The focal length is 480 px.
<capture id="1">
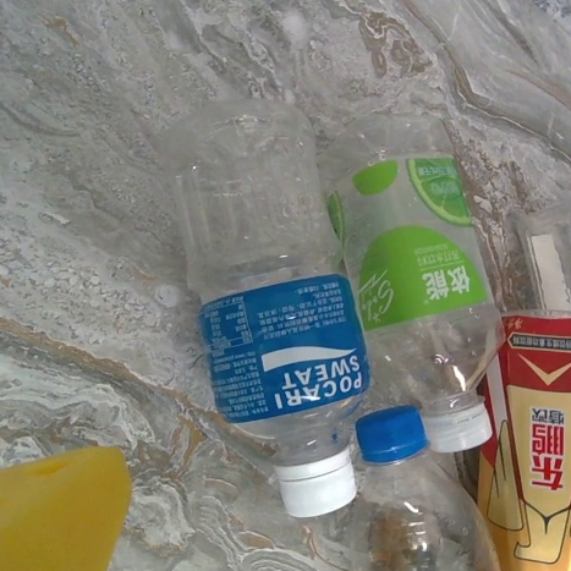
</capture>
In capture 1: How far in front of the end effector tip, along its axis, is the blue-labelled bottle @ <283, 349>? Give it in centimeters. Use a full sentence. Ignoring sideways offset, the blue-labelled bottle @ <283, 349> is ahead of the fingertips along the gripper's pointing direction by 7.5 cm.
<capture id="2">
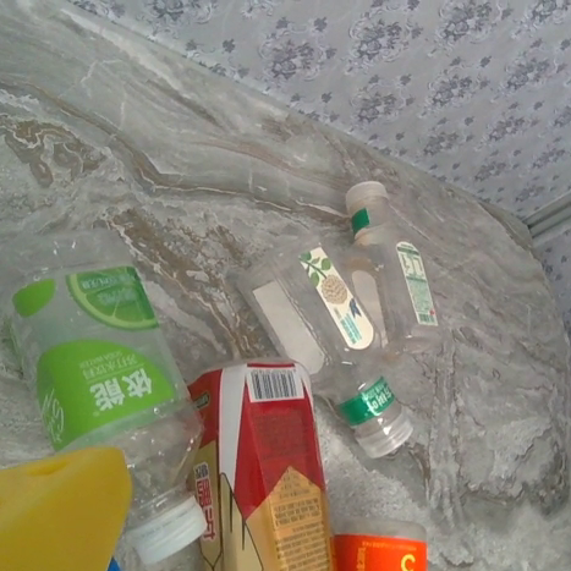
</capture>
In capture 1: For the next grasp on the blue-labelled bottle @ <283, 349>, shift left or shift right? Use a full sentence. To line up with the blue-labelled bottle @ <283, 349>, the gripper must shift left.
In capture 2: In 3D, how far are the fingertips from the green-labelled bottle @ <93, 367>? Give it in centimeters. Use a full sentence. Distance from the claw tips to the green-labelled bottle @ <93, 367> is estimated at 16.8 cm.
